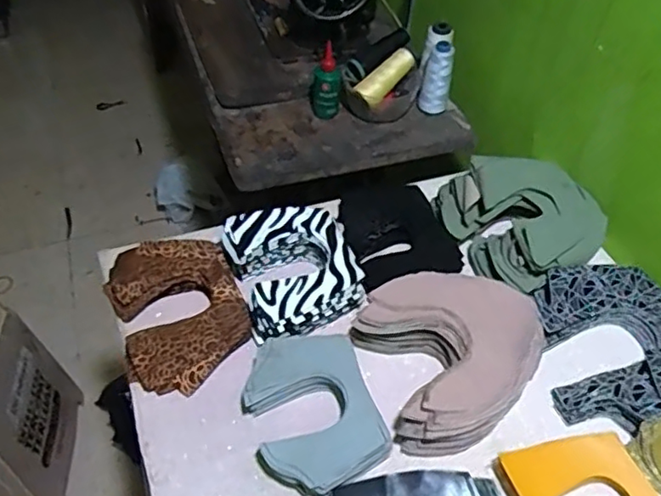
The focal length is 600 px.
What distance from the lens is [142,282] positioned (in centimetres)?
68.3

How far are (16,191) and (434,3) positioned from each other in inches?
54.50

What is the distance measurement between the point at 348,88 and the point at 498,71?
0.231 m

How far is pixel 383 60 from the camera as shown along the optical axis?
36.85 inches

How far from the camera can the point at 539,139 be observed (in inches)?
33.99

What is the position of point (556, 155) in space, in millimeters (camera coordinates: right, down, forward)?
(316, -130, 836)

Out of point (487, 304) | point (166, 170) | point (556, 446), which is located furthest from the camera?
point (166, 170)

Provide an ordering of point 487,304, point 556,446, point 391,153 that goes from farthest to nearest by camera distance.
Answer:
point 391,153 > point 487,304 > point 556,446

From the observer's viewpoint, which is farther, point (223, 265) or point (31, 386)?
point (31, 386)

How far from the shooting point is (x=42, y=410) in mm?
1152

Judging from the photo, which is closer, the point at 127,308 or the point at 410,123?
the point at 127,308

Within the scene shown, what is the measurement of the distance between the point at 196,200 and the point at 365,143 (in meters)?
0.904

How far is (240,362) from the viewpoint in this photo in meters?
0.659

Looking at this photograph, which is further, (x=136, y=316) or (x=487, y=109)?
(x=487, y=109)

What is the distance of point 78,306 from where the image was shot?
5.327ft

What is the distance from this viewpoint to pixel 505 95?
0.914 m

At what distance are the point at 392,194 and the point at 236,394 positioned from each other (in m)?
0.331

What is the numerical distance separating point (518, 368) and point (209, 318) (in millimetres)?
331

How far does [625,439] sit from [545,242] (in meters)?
0.223

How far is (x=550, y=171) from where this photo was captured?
2.539 feet

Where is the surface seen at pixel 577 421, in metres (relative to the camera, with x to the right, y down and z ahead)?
(0.256, 0.180, 0.621)

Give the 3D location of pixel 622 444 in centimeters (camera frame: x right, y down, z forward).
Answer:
(28.2, 19.0, 57.8)

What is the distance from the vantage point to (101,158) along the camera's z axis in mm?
1913
